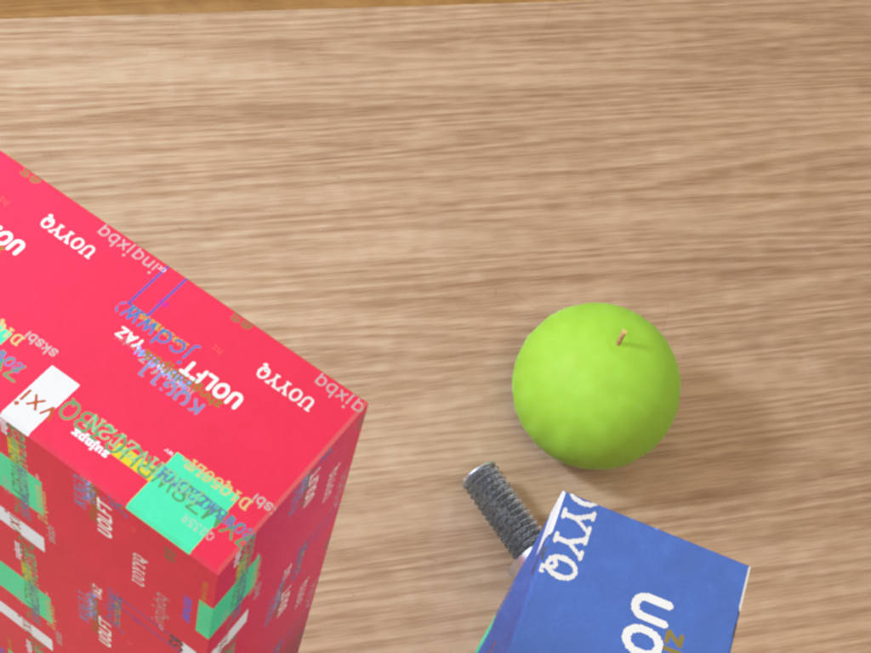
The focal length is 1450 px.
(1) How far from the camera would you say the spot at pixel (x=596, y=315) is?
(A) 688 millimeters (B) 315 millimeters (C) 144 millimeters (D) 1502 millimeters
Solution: (A)
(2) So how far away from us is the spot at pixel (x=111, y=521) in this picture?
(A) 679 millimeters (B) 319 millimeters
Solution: (B)
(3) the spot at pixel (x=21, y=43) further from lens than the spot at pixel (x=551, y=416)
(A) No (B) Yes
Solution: (B)
